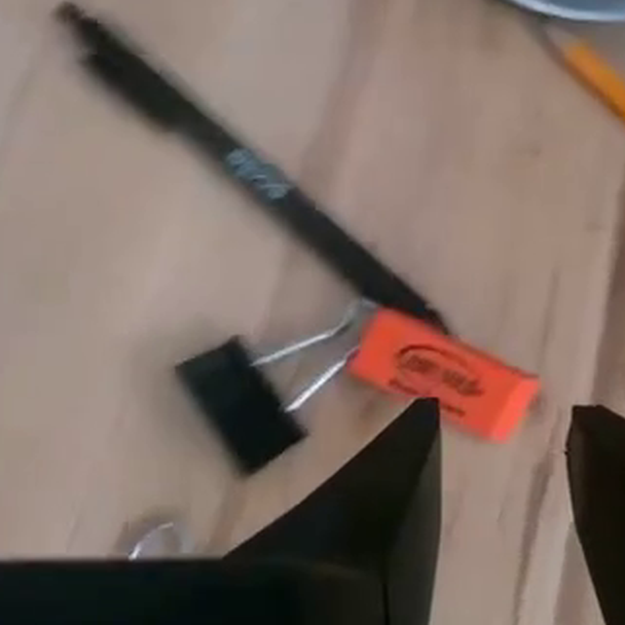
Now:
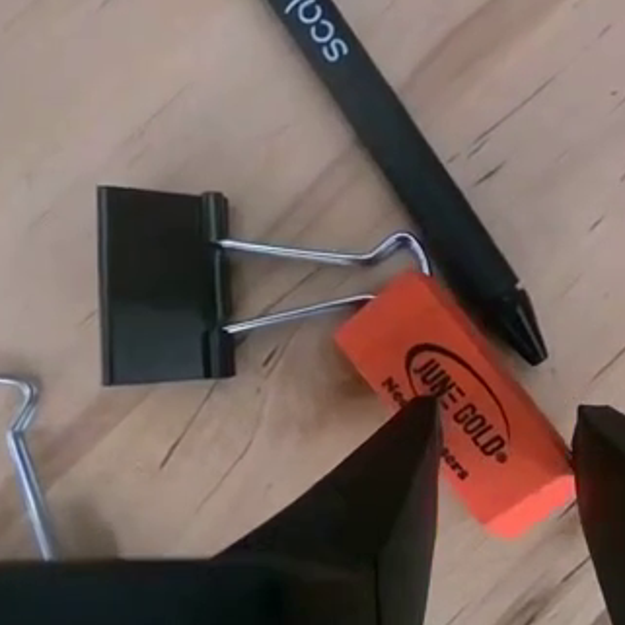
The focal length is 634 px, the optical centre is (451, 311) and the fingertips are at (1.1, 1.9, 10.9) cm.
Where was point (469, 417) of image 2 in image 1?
[449, 376]
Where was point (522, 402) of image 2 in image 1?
[474, 354]
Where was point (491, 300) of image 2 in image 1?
[422, 314]
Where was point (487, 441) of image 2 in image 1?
[466, 386]
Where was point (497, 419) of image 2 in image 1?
[466, 371]
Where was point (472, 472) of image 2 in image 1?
[466, 409]
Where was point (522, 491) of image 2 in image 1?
[502, 404]
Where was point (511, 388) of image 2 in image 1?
[463, 349]
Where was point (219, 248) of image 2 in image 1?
[254, 368]
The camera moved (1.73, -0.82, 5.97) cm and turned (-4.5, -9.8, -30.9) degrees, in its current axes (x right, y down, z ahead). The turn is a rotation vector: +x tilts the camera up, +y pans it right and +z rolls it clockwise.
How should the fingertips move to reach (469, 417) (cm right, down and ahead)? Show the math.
Match in image 1: (449, 376)
Lens distortion: small
Without the rotation = (449, 376) rotated by (4.5, 9.8, 30.9) degrees = (533, 347)
Shift in y = 347 - 417 = -70 px
Pixels from centre = 347 - 311 = 36 px
Depth = (focal length * move down - pixels from centre * move ahead) / shift = (634 * (-0.82) - 36 * 5.97) / (-70) = (-519.88 - 214.92) / (-70) = -734.8 / (-70) = 10.5 cm
Right of the camera = (x - centre x) * depth / focal length = (469 - 451) * 10.5 / 634 = 0.3 cm
Down from the camera = (y - centre y) * depth / focal length = (417 - 311) * 10.5 / 634 = 1.8 cm
Offset = (right, down, depth) - fingertips = (0.3, 1.8, 10.5) - (1.1, 1.9, 10.9) = (-0.8, -0.1, -0.4) cm
Between the fingers? yes
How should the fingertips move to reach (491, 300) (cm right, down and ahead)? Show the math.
Match in image 1: (422, 314)
Lens distortion: small
Without the rotation = (422, 314) rotated by (4.5, 9.8, 30.9) degrees = (542, 280)
Shift in x = 542 - 491 = 51 px
Pixels from centre = 542 - 451 = 91 px
Depth = (focal length * move right - pixels from centre * move ahead) / shift = (634 * 1.73 - 91 * 5.97) / 51 = (1096.82 - 543.27) / 51 = 553.55 / 51 = 10.9 cm
Right of the camera = (x - centre x) * depth / focal length = (491 - 451) * 10.9 / 634 = 0.7 cm
Down from the camera = (y - centre y) * depth / focal length = (300 - 311) * 10.9 / 634 = -0.2 cm
Offset = (right, down, depth) - fingertips = (0.7, -0.2, 10.9) - (1.1, 1.9, 10.9) = (-0.4, -2.1, 0.0) cm
Between the fingers? no
